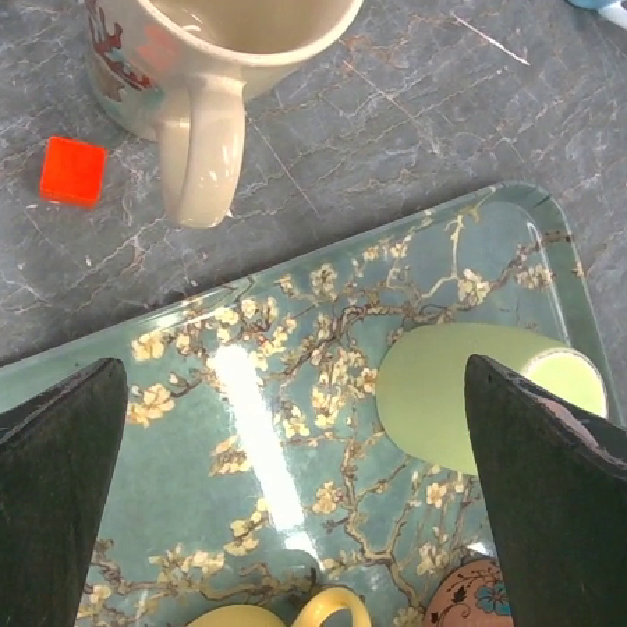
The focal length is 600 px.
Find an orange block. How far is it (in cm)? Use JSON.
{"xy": [75, 159], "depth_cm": 26.8}
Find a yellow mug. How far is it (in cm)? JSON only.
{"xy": [333, 599], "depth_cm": 31.0}
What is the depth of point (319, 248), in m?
0.34
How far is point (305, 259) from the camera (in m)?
0.32
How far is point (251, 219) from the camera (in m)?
0.33
